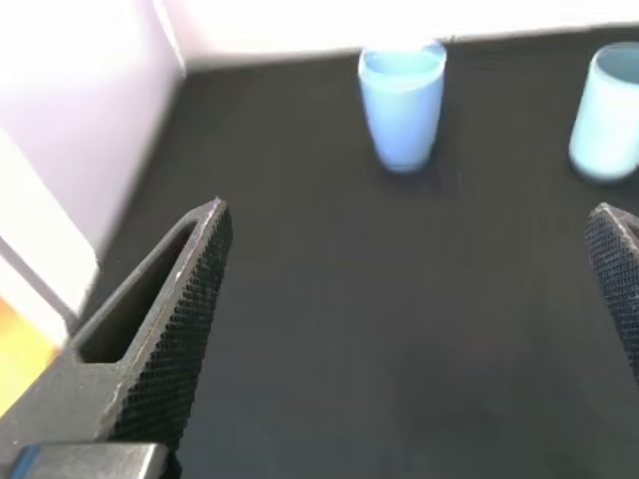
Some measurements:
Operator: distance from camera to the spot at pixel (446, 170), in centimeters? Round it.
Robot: 47
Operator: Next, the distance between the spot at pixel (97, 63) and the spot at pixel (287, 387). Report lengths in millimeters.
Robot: 411
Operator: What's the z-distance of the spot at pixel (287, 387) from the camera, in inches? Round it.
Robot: 13
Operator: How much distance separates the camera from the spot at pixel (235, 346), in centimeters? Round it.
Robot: 36
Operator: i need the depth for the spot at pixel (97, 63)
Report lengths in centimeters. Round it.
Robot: 53
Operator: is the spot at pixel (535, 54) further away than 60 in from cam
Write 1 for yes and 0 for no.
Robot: 0
